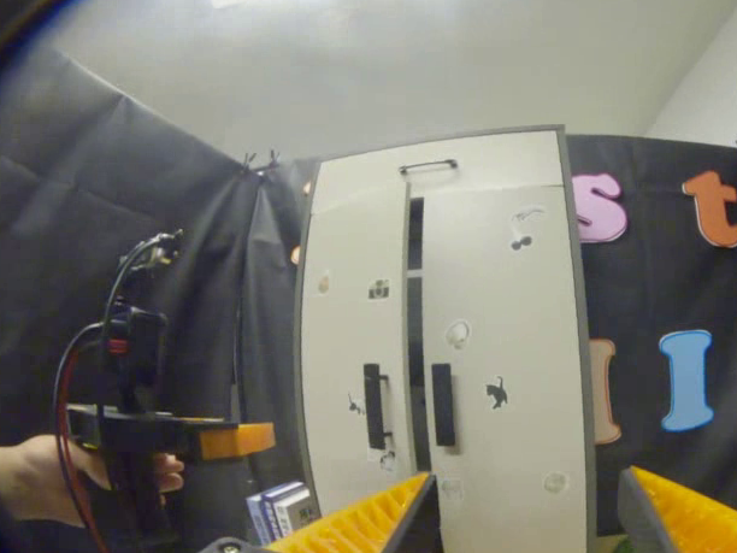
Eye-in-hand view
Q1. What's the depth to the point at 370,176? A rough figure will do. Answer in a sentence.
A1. From the lens, the point at 370,176 is about 79 centimeters away.

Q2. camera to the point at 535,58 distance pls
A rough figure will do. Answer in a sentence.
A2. The image puts the point at 535,58 at a depth of 172 centimeters.

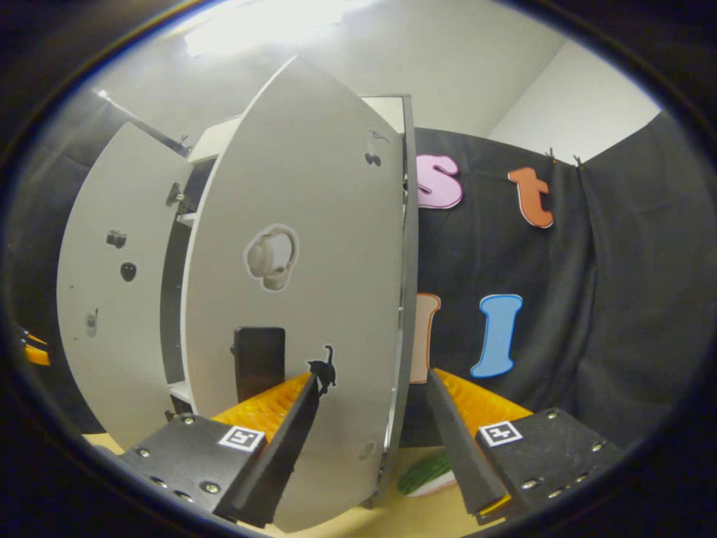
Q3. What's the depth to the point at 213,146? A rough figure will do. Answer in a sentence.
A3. From the lens, the point at 213,146 is about 42 centimeters away.

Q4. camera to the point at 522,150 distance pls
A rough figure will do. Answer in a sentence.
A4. The image puts the point at 522,150 at a depth of 71 centimeters.

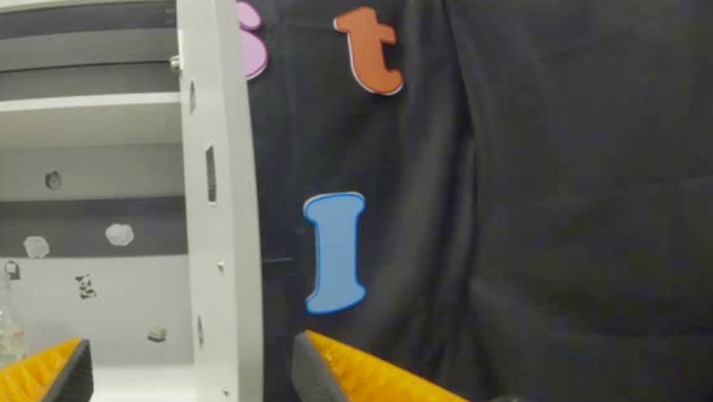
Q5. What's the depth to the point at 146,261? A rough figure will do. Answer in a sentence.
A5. From the lens, the point at 146,261 is about 66 centimeters away.

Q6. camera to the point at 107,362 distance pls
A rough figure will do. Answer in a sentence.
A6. The image puts the point at 107,362 at a depth of 59 centimeters.

